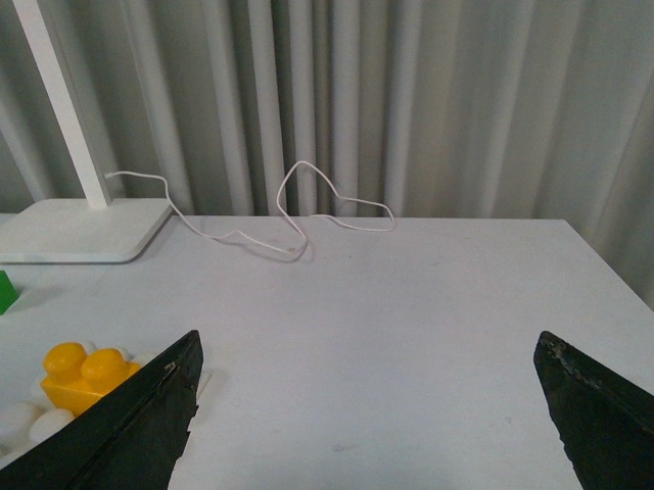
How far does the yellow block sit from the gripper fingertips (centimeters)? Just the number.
26.9
